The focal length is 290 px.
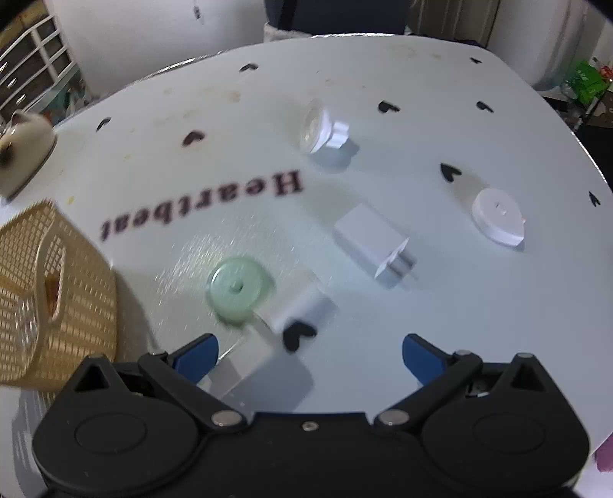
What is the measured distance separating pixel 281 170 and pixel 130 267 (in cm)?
17.1

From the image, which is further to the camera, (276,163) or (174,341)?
(276,163)

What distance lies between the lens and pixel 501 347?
0.19 metres

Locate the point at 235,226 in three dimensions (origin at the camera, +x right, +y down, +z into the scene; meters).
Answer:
(-0.067, -0.034, 0.238)

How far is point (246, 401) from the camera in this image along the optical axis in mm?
181

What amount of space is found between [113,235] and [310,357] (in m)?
0.23

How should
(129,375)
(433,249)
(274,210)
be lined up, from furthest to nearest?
(274,210), (433,249), (129,375)

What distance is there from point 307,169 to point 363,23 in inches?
23.42

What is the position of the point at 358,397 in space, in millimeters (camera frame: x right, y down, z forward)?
(31, 91, 180)

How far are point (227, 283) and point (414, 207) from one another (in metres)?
0.17

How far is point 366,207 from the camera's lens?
0.703 feet

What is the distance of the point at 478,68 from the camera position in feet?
1.18

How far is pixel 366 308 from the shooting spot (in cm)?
20.6

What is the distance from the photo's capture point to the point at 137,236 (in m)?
0.24

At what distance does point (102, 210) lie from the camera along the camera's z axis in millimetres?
257

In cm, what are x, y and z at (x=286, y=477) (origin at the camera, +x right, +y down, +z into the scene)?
(-0.5, 3.7, 4.0)

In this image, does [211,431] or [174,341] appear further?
[174,341]

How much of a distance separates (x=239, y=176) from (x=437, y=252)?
19.5cm

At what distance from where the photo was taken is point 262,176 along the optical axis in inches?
10.19

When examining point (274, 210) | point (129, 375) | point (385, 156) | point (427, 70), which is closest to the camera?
point (129, 375)

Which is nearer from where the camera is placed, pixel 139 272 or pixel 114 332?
pixel 114 332

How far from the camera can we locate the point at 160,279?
0.723 feet

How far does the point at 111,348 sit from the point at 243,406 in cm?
12.1
